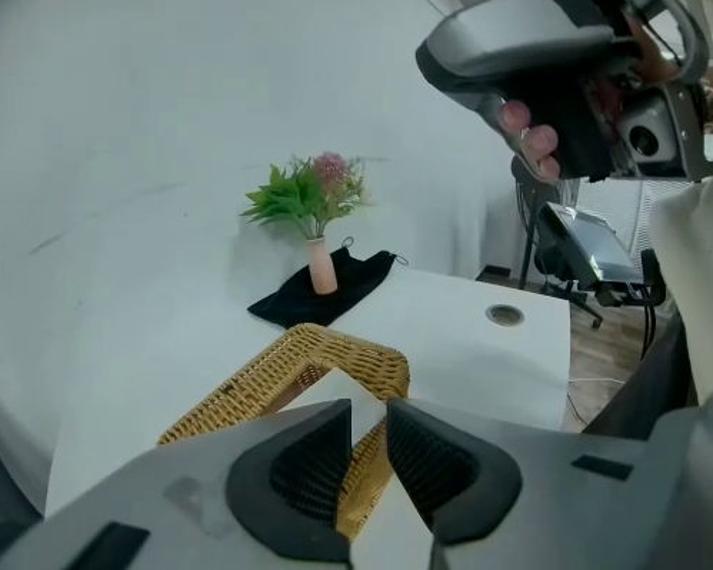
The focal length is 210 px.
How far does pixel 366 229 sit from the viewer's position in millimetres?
726

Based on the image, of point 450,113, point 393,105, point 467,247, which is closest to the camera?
point 393,105

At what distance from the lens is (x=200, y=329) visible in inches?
16.30

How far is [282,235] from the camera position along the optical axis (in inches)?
20.41

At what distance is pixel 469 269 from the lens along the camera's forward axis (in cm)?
173.0

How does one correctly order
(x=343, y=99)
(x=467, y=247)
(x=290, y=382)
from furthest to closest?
(x=467, y=247), (x=343, y=99), (x=290, y=382)

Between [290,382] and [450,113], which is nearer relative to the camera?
[290,382]

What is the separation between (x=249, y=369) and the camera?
0.167 meters

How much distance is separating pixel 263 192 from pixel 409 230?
691 millimetres

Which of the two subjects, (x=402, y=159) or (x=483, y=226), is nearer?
(x=402, y=159)

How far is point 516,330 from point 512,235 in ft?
7.245

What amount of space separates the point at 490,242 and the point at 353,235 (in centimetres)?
203.8

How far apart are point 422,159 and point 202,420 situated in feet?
3.609

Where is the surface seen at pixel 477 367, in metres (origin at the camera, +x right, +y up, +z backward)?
(0.160, -0.108, -0.249)

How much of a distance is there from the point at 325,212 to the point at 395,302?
24.0 centimetres

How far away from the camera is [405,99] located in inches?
28.55

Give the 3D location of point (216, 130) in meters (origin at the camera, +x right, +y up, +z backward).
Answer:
(-0.291, 0.322, -0.352)

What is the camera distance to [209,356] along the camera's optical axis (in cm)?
33.6

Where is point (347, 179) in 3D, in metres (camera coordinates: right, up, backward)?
(-0.019, 0.226, -0.437)

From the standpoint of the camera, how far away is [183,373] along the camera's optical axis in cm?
29.9

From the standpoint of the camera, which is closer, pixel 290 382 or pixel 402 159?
pixel 290 382

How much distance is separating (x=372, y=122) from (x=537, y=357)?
0.794 m

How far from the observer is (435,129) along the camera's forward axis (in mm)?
922
